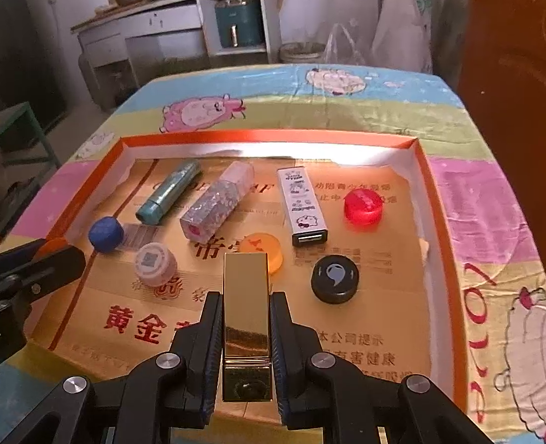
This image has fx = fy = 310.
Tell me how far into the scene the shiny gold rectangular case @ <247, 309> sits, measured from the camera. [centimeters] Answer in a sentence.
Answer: The shiny gold rectangular case @ <247, 309> appears at a camera distance of 11.0 cm.
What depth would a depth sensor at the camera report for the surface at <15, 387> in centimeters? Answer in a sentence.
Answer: Measured from the camera, the surface at <15, 387> is 14.5 cm away.
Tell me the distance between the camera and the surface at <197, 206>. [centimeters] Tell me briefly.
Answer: The scene depth at the surface at <197, 206> is 21.9 cm.
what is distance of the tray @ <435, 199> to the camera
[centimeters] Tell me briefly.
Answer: Measured from the camera, the tray @ <435, 199> is 19.9 cm away.
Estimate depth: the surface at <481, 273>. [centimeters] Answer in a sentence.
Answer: The distance from the camera to the surface at <481, 273> is 18.7 cm.
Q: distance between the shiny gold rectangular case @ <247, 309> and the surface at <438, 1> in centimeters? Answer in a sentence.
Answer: Measured in 3D, the distance from the shiny gold rectangular case @ <247, 309> to the surface at <438, 1> is 155.7 cm.
